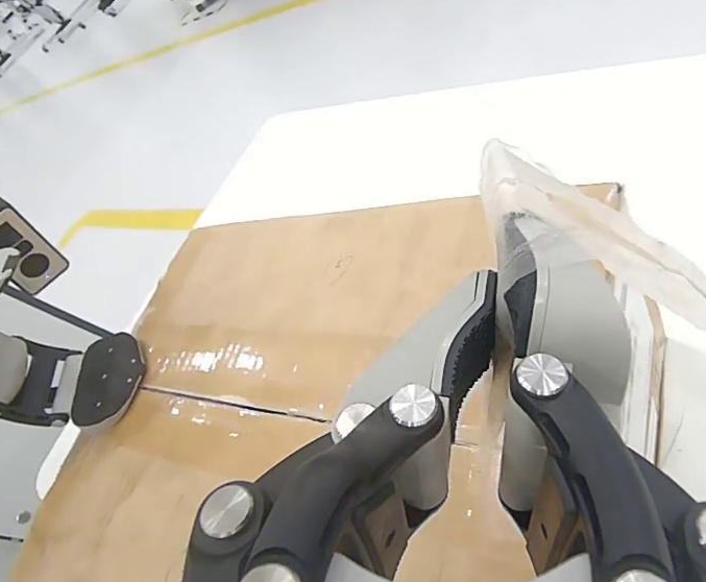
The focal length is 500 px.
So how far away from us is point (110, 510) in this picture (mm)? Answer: Approximately 304 mm
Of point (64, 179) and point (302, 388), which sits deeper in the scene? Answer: Point (64, 179)
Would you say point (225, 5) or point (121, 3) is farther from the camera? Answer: Point (121, 3)
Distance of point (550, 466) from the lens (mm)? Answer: Approximately 77 mm
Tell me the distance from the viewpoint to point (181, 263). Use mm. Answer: Approximately 385 mm
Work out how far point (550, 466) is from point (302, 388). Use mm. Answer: Approximately 190 mm
